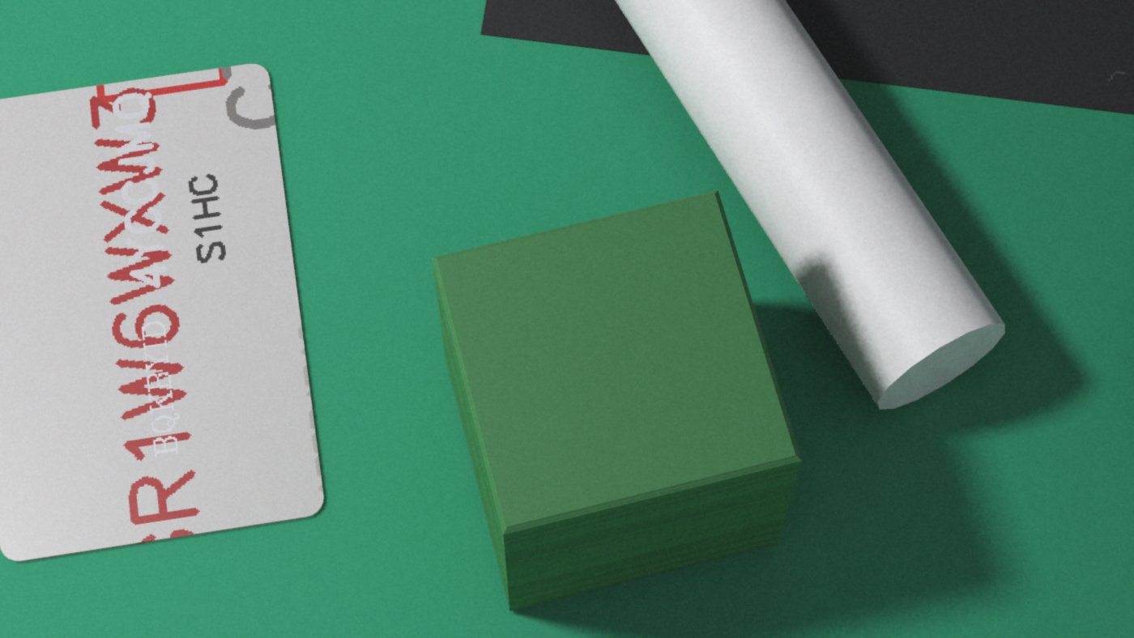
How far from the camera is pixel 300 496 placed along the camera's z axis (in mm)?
395

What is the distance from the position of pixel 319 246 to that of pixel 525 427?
7.7cm

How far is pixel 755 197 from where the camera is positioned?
0.40 meters

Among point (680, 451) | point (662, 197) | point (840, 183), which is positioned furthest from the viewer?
point (662, 197)

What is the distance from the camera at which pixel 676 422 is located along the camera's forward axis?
352 mm

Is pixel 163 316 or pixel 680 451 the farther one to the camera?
pixel 163 316

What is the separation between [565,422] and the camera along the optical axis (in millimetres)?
352

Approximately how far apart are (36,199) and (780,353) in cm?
13.3

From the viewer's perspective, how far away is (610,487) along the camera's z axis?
0.35 metres

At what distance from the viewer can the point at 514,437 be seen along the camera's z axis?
352 millimetres

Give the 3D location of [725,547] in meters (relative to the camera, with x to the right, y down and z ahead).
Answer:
(0.026, 0.037, 0.386)

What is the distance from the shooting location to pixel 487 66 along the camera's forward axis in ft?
1.40

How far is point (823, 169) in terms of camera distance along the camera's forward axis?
1.280 ft

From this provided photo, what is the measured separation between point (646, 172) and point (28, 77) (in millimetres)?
112

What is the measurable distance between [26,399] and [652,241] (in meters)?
0.12

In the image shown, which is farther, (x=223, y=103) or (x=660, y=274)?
(x=223, y=103)

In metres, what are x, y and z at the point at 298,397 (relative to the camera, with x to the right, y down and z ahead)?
(-0.046, 0.013, 0.401)

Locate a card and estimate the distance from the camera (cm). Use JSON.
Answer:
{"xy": [148, 317], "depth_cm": 40.7}
